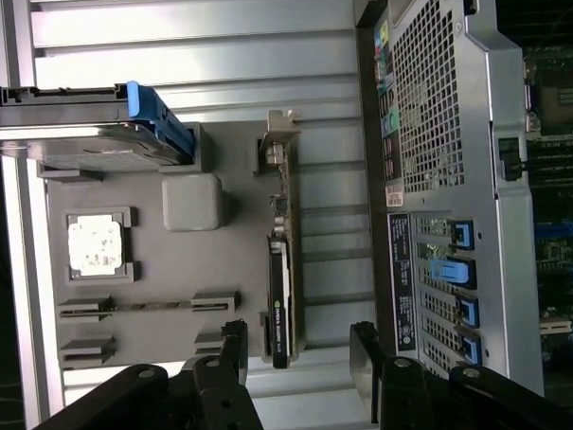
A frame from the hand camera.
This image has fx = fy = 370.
The distance between the lens and the surface at x=196, y=18 is 13.1 inches.
The extra depth of the surface at x=77, y=358 over the surface at x=427, y=63 is 2.6 inches.
The surface at x=156, y=349 is at a depth of 12.8 inches.
The surface at x=74, y=346 sits 12.0 inches from the camera.
As far as I can tell, the surface at x=279, y=279 is 10.0 inches from the camera.
The 3D distance between the surface at x=156, y=349 and the surface at x=165, y=72 comes to 9.8 inches.
From the viewpoint of this photo, the surface at x=165, y=72 is 13.1 inches away.
The segment joining the surface at x=279, y=279 and the surface at x=74, y=346 has a length of 7.5 inches.
